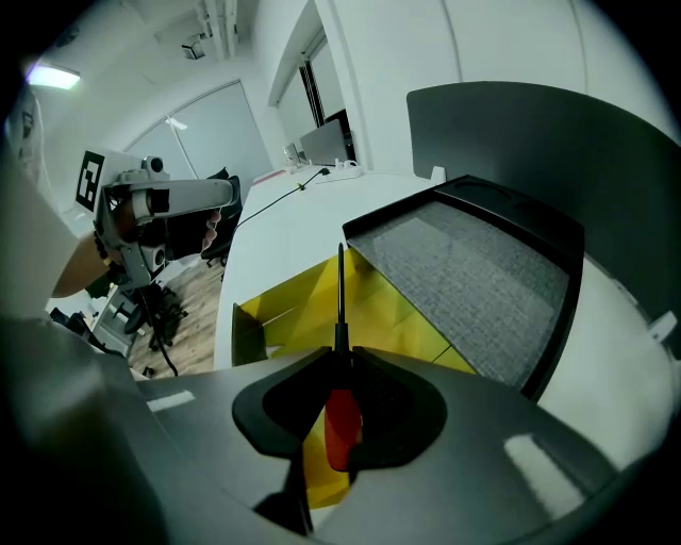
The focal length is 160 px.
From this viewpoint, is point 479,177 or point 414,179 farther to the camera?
point 414,179

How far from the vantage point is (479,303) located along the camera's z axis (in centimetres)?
9.2

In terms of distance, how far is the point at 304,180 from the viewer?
31.32 inches

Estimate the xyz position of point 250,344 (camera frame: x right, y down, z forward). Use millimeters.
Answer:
(-97, 80, 147)

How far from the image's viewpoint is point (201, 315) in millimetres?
1395

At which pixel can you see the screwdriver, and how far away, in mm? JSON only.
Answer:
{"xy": [341, 303], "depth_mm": 126}

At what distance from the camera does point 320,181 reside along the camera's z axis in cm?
66.2

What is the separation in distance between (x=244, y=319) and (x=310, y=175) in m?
0.966

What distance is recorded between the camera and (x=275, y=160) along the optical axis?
2189 millimetres

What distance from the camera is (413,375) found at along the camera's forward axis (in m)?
0.063

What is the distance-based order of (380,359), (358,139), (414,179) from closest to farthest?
(380,359), (414,179), (358,139)

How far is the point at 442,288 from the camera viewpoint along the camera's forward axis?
0.357 feet

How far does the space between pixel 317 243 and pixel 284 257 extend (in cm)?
7.0

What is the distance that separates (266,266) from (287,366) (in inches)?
10.10

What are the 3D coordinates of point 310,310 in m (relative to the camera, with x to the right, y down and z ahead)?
(-0.040, 0.052, 0.195)

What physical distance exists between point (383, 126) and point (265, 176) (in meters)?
1.870

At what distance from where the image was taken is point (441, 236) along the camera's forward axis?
0.149 m

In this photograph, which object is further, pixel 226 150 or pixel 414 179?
pixel 226 150
